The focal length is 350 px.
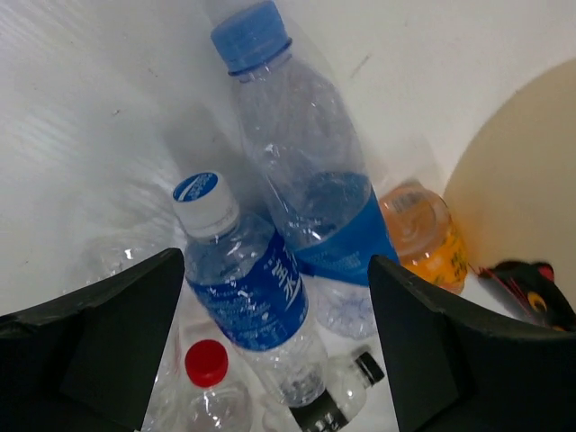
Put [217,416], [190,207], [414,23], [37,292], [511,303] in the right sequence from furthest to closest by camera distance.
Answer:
[217,416]
[511,303]
[37,292]
[414,23]
[190,207]

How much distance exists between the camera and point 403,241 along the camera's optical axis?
23.9 centimetres

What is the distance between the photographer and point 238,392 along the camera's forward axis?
34.3 centimetres

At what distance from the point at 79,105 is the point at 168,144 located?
4.5cm

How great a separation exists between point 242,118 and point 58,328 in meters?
0.152

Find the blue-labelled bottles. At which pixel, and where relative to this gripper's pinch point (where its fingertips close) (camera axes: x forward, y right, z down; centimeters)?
[274,360], offset (9.2, -0.3, 8.0)

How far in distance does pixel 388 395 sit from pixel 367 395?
4.5 centimetres

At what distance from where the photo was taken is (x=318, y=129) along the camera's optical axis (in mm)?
219

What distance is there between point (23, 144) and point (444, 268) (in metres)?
0.258

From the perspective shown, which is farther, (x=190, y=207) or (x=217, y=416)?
(x=217, y=416)

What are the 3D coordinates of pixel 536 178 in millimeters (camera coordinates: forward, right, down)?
(226, 161, -26)

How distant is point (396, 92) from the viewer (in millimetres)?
221

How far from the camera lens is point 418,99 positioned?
9.04 inches

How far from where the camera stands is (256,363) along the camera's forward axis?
0.791ft

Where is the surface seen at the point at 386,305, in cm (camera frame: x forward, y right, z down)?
(12.1, 3.4, 3.0)

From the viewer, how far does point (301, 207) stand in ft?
0.656

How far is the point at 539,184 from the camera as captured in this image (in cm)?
22.4

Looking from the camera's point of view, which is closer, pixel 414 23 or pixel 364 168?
pixel 414 23
